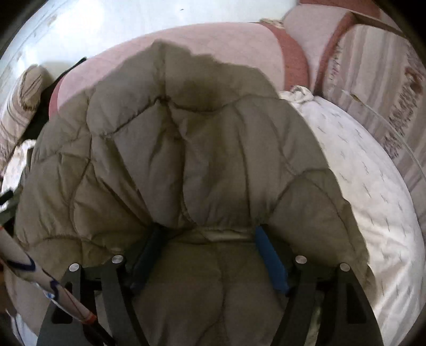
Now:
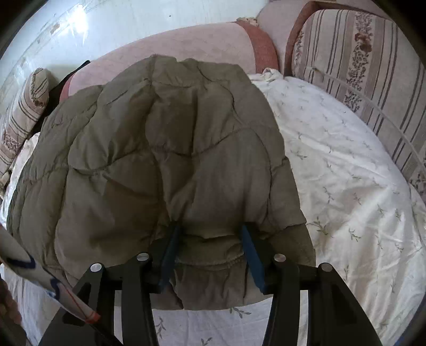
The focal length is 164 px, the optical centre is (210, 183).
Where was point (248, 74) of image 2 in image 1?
[276, 91]
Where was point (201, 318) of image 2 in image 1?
out of view
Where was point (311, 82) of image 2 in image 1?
[346, 109]
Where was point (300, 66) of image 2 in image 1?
[336, 88]
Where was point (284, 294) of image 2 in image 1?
on the gripper
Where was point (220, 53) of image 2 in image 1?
[244, 60]
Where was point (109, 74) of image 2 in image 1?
[102, 78]
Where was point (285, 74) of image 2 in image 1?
[314, 93]
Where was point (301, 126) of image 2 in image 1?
[345, 186]
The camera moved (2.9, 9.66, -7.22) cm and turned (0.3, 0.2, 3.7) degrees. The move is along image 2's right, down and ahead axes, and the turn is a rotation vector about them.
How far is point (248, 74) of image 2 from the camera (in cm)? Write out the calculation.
In image 1: (276, 91)
Lens distortion: too large to triangulate
Depth ≈ 41.3 cm
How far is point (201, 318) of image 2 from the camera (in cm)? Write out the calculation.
In image 1: out of view, so can't triangulate
Depth ≈ 11.5 cm
